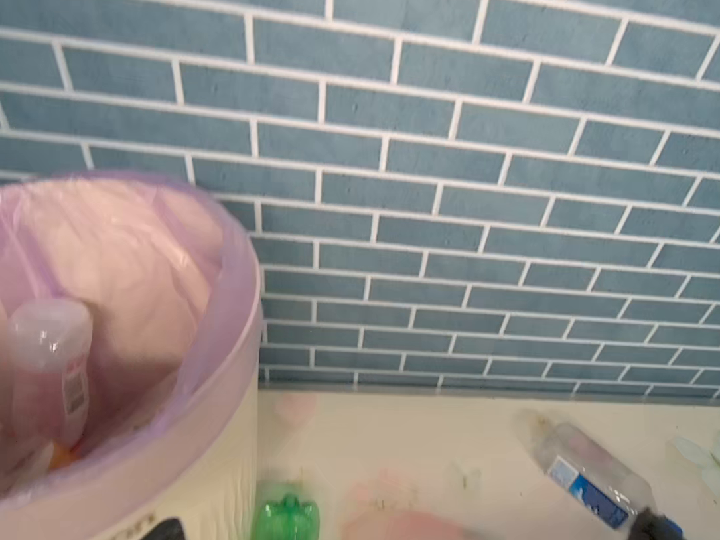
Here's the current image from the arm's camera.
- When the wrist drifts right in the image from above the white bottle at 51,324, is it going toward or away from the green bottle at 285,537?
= toward
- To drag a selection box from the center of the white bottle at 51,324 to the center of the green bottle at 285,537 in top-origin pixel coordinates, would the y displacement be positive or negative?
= positive
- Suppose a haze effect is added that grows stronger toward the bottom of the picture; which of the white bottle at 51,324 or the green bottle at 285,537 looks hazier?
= the green bottle
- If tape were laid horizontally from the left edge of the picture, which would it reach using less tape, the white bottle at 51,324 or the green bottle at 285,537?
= the white bottle
